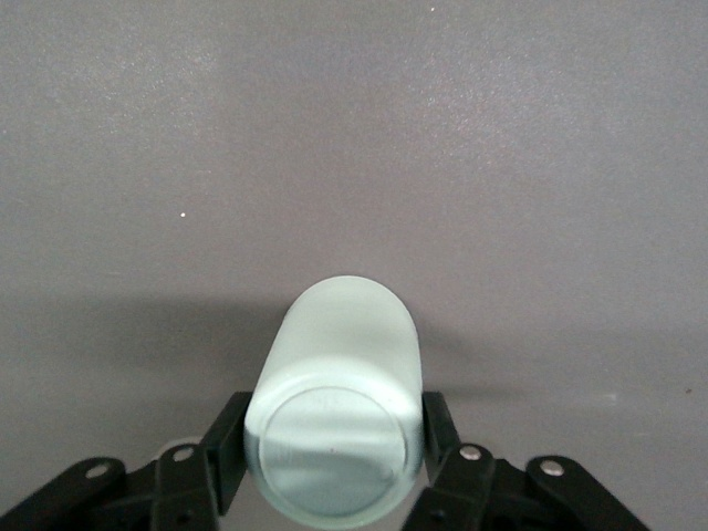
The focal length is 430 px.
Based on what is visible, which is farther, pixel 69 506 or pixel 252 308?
pixel 252 308

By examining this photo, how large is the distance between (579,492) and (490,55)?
0.177 m

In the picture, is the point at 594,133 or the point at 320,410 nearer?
the point at 320,410

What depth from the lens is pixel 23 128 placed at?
20.0 centimetres

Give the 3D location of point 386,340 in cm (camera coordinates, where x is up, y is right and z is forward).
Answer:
(-2.6, 1.0, 15.1)

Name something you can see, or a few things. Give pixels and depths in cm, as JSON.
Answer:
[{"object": "cup", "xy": [337, 376], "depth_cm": 12.4}]

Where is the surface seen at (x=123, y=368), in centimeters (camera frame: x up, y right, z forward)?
(-5.1, -11.8, 21.4)

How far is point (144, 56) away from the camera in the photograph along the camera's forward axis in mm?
195

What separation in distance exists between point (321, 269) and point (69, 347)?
0.134 m

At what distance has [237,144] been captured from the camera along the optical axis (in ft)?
0.655

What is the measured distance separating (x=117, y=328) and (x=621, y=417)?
256 millimetres

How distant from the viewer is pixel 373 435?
0.411 ft

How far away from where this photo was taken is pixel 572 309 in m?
0.207

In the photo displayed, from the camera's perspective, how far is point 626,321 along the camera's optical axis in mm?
207

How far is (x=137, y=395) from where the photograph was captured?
0.708 feet

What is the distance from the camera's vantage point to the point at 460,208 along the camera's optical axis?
0.202 meters

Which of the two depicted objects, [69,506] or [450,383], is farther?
[450,383]

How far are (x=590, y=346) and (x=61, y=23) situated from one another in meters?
0.292
